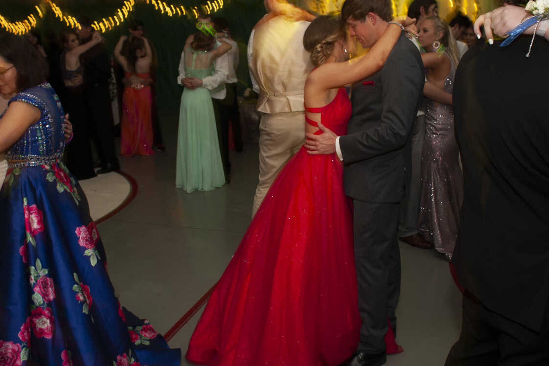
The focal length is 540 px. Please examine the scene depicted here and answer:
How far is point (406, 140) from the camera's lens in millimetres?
2204

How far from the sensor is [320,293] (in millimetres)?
2359

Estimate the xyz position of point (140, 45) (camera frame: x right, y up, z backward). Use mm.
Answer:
(-1649, 1687, -6742)

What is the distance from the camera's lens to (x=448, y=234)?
366 centimetres

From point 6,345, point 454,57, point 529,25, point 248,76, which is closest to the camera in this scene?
point 529,25

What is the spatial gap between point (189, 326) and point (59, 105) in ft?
4.33

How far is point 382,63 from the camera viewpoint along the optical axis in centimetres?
217

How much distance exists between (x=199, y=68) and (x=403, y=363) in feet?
13.3

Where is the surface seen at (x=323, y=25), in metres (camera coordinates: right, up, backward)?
(0.22, 0.70, -2.42)

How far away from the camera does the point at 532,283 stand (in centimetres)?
124

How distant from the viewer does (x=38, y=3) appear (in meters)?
12.2

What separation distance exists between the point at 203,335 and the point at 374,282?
0.89 metres

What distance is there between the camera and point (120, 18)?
11.1 meters

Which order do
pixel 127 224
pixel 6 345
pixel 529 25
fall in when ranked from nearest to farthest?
pixel 529 25 < pixel 6 345 < pixel 127 224

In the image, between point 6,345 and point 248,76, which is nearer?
point 6,345

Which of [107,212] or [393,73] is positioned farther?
[107,212]

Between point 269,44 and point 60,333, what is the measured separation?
6.60 ft

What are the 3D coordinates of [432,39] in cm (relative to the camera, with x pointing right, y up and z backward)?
(107, 97, -366)

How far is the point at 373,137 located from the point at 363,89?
259 millimetres

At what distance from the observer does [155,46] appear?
1093 centimetres

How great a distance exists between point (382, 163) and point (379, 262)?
43 centimetres

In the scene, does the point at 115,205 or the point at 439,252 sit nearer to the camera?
the point at 439,252

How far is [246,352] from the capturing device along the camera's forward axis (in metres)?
2.38
